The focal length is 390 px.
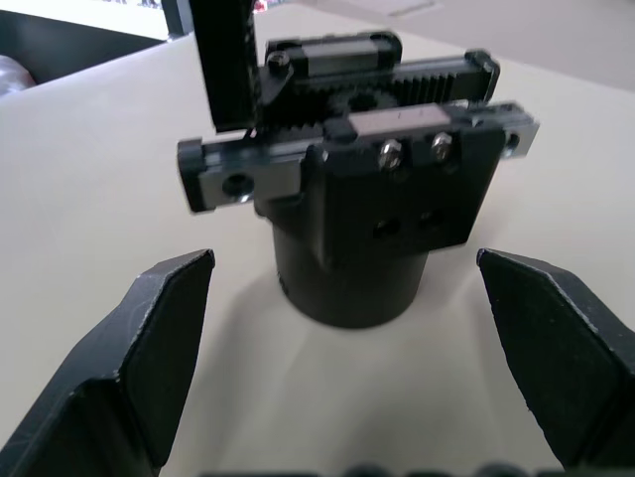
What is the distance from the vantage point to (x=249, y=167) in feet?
0.242

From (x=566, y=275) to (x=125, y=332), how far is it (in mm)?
80

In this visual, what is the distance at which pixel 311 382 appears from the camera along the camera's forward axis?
10.7 centimetres

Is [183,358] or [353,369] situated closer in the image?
[183,358]

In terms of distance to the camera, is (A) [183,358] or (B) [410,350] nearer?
(A) [183,358]

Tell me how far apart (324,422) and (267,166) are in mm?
65

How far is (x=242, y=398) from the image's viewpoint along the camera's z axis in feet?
0.341

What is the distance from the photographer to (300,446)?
9.4cm

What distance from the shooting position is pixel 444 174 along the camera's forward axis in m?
0.076

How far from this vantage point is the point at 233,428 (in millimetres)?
98

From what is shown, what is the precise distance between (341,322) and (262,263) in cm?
3.8

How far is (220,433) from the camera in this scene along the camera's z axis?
97 mm

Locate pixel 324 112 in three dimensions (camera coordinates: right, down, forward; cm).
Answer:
(0.2, -2.7, 8.6)

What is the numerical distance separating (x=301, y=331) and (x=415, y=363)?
0.035m

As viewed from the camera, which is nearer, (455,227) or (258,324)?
(455,227)

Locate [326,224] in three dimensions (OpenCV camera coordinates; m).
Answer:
(0.002, -0.002, 0.077)

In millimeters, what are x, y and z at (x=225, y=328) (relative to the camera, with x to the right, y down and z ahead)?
(-28, 29, 121)

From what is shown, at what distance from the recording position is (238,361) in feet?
0.369

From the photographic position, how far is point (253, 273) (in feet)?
0.448

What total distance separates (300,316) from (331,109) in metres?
0.066

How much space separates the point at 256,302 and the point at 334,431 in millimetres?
48
